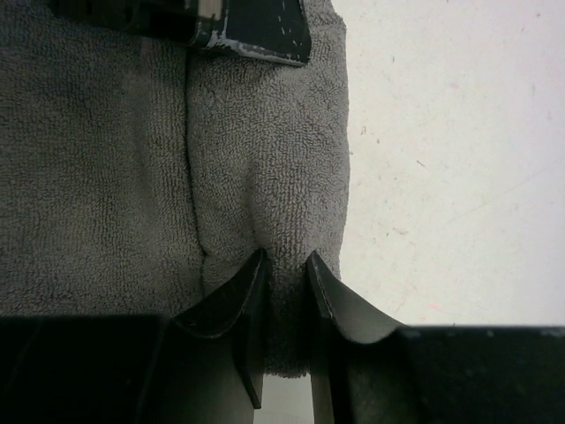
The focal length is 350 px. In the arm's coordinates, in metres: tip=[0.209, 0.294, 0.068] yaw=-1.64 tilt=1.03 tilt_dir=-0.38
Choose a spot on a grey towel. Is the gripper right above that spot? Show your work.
Grey towel: at (157, 162)
Where the gripper would land: (243, 255)
Offset right in the image: about -0.050 m
Offset up in the image: about 0.044 m
Image right, in the arm's axes = (cos(yaw), sin(yaw)) = (cos(-1.64), sin(-1.64)) = (-0.069, -0.998)
Image up, in the arm's axes = (-sin(yaw), cos(yaw)) = (0.998, -0.069)
Move = offset right * image right + offset up * image up = -0.050 * (-0.069, -0.998) + 0.044 * (0.998, -0.069) = (0.047, 0.047) m
Target = tip + move = (0.209, 0.294) + (0.047, 0.047) = (0.256, 0.341) m
Length of the move = sqrt(0.047^2 + 0.047^2) = 0.066 m
Lined up (within 0.02 m)? 0.066 >= 0.02, so no
